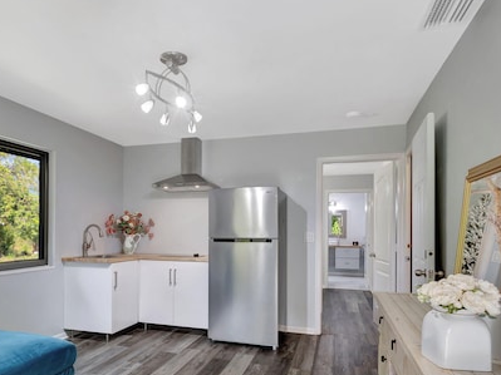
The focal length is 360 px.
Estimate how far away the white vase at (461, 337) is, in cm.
106.1
